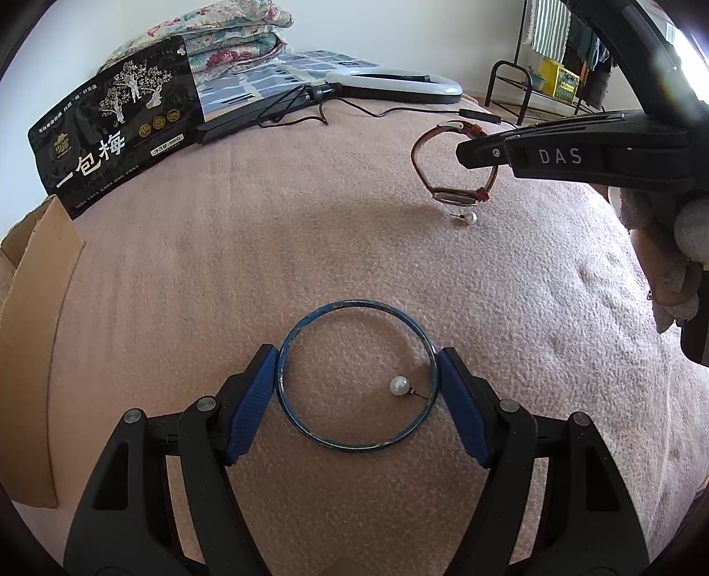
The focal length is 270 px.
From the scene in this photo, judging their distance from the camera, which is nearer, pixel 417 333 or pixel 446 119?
pixel 417 333

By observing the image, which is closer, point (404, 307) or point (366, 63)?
point (404, 307)

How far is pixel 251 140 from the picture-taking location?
0.259 metres

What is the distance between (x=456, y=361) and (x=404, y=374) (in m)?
0.026

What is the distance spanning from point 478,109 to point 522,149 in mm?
396

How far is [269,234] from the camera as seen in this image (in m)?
0.166

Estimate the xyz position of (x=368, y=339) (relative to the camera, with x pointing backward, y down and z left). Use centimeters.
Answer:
(-12.5, 2.8, -0.6)

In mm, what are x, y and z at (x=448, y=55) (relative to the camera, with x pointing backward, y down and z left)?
(-1273, -1484, -611)

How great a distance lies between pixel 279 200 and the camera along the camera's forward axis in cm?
18.8

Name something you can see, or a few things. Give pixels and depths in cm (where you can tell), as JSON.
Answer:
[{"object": "cardboard box", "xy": [36, 355]}, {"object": "pearl earring", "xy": [399, 386], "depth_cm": 10.7}, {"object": "blue bangle", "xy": [355, 306]}]

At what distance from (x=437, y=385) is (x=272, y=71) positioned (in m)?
0.913

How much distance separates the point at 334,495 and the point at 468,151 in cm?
19.5

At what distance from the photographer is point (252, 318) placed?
13.0 cm

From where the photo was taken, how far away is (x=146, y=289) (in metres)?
0.139

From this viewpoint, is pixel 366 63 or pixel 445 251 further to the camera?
pixel 366 63

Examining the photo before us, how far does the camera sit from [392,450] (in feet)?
0.310

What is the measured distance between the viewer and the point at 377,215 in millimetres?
177

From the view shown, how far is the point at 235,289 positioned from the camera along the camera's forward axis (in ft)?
0.461
